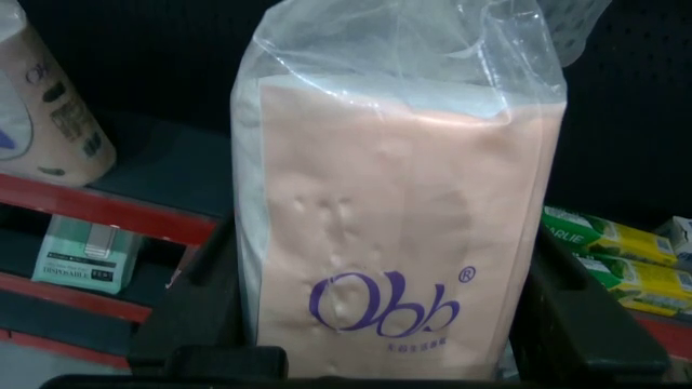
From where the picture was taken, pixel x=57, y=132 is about 0.353 m away.
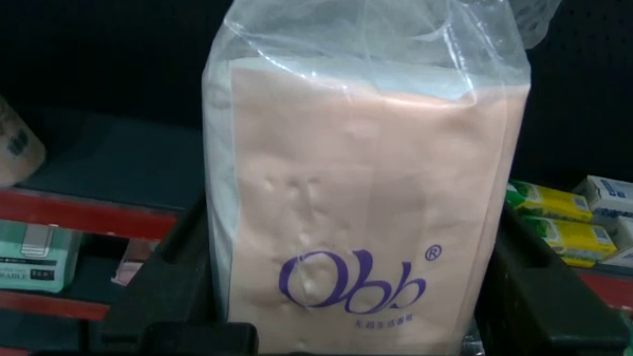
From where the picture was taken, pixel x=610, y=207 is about 0.452 m away.
